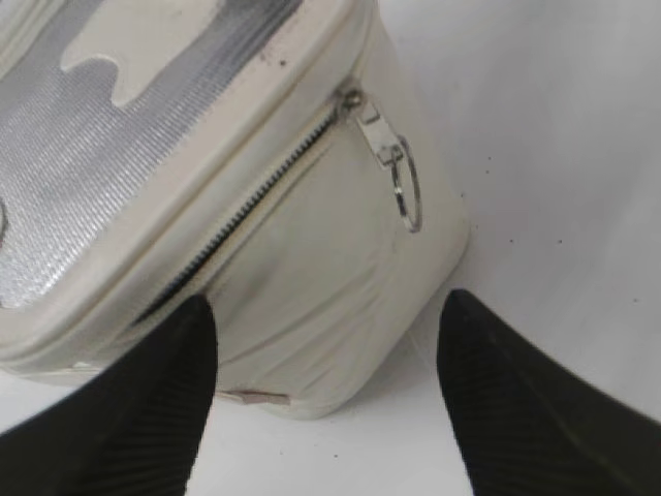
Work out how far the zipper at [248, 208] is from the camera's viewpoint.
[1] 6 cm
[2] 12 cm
2
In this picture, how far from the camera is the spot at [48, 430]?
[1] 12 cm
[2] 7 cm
2
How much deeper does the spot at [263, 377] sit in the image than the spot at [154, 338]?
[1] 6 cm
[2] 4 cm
1
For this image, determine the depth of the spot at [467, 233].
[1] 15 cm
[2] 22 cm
2
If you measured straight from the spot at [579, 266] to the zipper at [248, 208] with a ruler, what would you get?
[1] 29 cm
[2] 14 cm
2
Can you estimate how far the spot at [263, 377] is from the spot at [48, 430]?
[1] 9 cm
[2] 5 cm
1
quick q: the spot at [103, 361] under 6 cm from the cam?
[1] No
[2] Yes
1
